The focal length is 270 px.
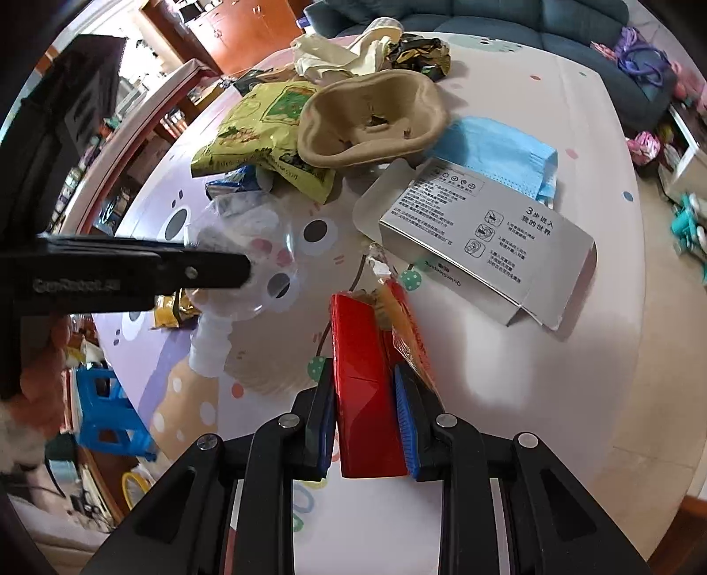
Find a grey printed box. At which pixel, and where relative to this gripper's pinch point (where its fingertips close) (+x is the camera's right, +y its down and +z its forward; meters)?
[482, 248], offset (0.063, -0.066, 0.005)

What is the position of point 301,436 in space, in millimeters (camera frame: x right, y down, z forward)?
(-19, 42, 76)

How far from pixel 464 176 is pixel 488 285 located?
73 mm

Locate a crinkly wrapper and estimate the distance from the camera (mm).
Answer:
(409, 327), 129 mm

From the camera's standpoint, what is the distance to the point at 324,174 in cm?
18.1

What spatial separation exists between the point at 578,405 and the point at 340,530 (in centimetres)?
15.7

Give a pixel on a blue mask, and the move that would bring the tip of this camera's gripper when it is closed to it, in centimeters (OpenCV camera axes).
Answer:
(504,155), offset (9.0, -13.2, 0.9)

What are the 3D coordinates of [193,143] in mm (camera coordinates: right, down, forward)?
(-270, -253, 311)

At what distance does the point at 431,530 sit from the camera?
109mm

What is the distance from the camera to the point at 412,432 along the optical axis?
0.077 meters

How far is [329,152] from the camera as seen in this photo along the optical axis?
0.173 meters

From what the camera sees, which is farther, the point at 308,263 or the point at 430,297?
the point at 308,263

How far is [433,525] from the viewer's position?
11.0cm

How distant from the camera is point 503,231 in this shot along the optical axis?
13.4cm

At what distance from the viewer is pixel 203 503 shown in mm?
44

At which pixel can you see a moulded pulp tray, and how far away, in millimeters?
[371,120], 183 millimeters

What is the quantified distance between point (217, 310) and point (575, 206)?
0.258 metres

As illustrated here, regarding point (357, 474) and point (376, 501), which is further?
point (376, 501)

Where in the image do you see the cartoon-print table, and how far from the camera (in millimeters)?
(530, 398), 120 millimeters

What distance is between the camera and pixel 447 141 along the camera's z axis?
0.156 metres

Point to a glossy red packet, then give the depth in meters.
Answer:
[365, 389], 0.107 meters

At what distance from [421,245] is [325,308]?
68mm
